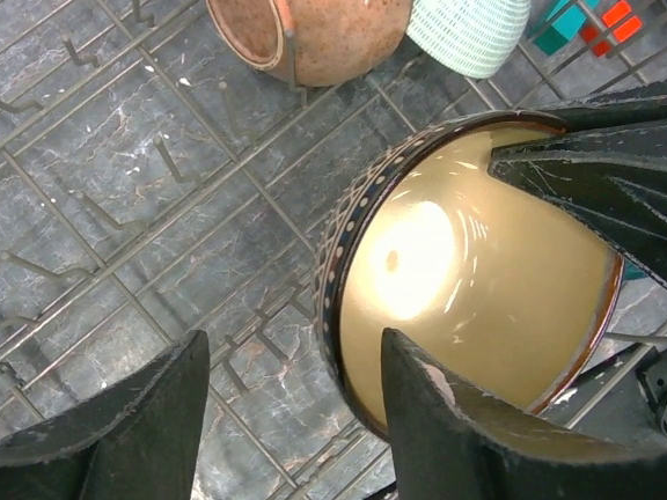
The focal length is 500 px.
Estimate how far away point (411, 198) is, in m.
0.17
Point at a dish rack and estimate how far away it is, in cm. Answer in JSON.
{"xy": [72, 182], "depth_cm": 34.6}
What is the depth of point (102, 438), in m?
0.07
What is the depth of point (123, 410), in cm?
8.7
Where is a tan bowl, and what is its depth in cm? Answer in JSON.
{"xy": [344, 31], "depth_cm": 25.3}
